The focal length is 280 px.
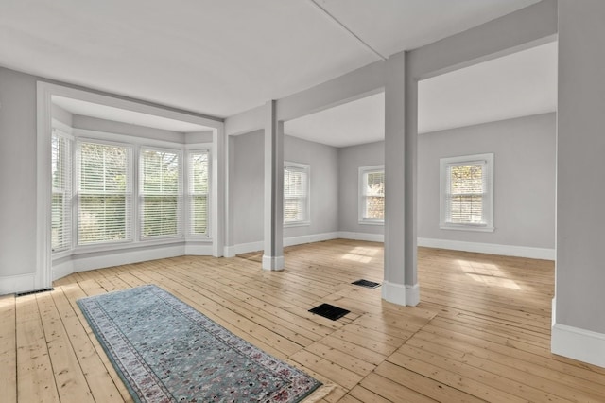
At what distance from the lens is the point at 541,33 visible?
2.29 metres

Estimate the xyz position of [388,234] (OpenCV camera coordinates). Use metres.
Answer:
(1.00, 0.38, 3.23)

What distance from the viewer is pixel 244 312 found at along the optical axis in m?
2.97

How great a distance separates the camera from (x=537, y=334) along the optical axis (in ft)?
8.00

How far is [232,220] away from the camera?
586cm

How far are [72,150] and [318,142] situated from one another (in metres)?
5.51

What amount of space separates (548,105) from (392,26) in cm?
420

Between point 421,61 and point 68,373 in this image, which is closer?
point 68,373

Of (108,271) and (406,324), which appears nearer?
(406,324)

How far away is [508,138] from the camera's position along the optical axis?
5.81 m

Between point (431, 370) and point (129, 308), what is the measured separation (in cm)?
302

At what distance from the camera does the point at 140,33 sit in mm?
2746

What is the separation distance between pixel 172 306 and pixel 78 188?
3.13 metres

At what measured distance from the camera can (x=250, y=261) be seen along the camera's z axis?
5.36 m

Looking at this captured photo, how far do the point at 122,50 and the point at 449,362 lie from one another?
428cm

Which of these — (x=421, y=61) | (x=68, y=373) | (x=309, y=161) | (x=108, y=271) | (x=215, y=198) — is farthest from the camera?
(x=309, y=161)

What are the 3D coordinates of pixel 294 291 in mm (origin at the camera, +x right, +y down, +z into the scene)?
(-105, 1175, 3633)

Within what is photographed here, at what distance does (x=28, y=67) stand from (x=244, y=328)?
411 cm

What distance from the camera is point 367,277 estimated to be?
4.29 metres

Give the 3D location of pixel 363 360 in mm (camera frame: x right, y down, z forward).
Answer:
(453, 1184, 2074)

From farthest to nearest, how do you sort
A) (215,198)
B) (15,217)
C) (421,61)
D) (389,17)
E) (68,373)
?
(215,198) > (15,217) > (421,61) > (389,17) > (68,373)

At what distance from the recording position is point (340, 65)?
11.3 feet

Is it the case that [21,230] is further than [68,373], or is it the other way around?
[21,230]
